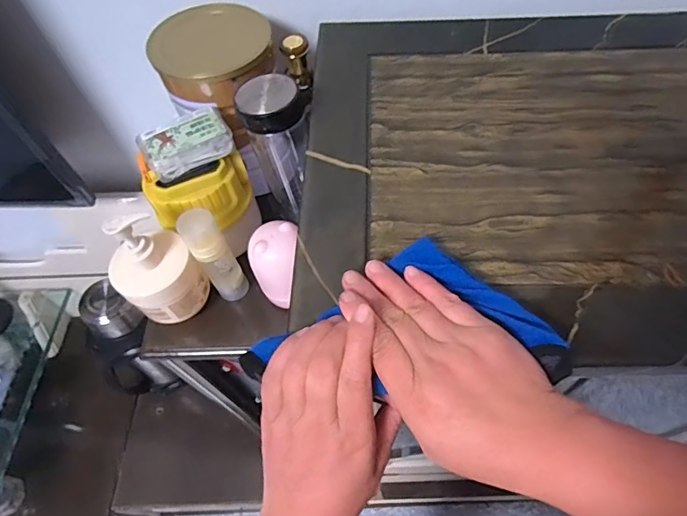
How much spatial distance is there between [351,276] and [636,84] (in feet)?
1.270

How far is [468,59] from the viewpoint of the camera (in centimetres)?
49.9

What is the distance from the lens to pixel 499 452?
0.272 metres

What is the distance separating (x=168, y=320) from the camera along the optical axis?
19.71 inches

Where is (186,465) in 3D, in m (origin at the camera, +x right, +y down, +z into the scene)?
(-0.378, 0.502, 1.134)

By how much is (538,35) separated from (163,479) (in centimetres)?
117.2

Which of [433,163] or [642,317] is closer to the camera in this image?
[642,317]

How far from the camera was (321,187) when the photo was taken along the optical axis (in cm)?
41.5

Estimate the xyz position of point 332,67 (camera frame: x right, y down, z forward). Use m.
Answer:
(-0.012, -0.211, 0.506)

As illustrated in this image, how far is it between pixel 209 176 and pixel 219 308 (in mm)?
167

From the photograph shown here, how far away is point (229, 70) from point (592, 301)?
41.4cm

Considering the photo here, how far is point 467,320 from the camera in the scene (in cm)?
30.7

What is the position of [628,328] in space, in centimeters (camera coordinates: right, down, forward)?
(21.6, 5.3, 32.9)

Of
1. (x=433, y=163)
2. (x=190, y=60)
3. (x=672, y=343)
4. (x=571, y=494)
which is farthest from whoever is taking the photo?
(x=190, y=60)

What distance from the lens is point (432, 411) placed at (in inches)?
11.04

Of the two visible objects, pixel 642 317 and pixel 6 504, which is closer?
pixel 642 317

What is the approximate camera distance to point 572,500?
0.263 metres

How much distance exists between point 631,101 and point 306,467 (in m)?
0.467

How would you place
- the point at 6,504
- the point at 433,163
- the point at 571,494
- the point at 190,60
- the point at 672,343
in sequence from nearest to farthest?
the point at 571,494
the point at 672,343
the point at 433,163
the point at 190,60
the point at 6,504

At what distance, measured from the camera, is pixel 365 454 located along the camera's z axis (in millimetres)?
307

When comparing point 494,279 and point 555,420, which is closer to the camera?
point 555,420

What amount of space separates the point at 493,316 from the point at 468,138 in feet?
0.650

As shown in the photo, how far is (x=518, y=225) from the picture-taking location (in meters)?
0.383
